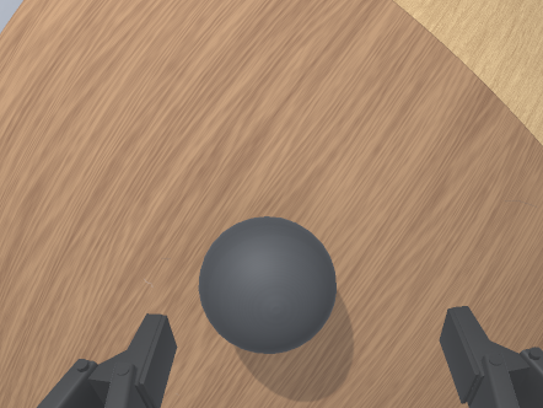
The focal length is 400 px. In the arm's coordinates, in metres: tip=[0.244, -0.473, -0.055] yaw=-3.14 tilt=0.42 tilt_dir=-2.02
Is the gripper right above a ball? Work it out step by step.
Ball: at (267, 285)
Spot straight below the gripper: (295, 307)
Offset right in the picture ~ -0.011 m
Offset up in the picture ~ 0.011 m
Picture right, in the arm's axes = (cos(yaw), sin(yaw)) = (cos(-3.14), sin(-3.14)) = (-1.000, -0.002)
Picture up, in the arm's axes = (-sin(yaw), cos(yaw)) = (0.002, -1.000)
Move = offset right * picture right + offset up * picture up = -0.011 * (-1.000, -0.002) + 0.011 * (0.002, -1.000) = (0.011, -0.011) m
Target = tip + move = (0.244, -0.473) + (0.011, -0.011) = (0.255, -0.484) m
Length of the move = sqrt(0.011**2 + (-0.011)**2) = 0.016 m
Lined up (within 0.02 m)? 0.016 < 0.02, so yes
